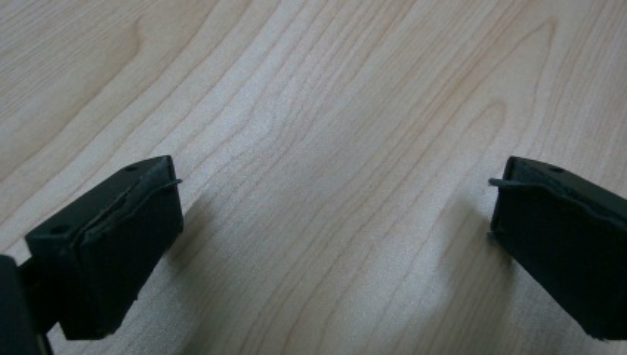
Input: I need to know: is pixel [376, 42] nearer the camera than pixel [329, 312] is? Reply YES or NO.
Output: NO
Input: What depth would a depth sensor at the camera report for pixel [460, 28]? Answer in centimeters. Leave out the unit.
Output: 12.6
Input: Could you estimate how far pixel [5, 231] is from the camera? Answer in centimeters. Leave out the unit.
Output: 9.4
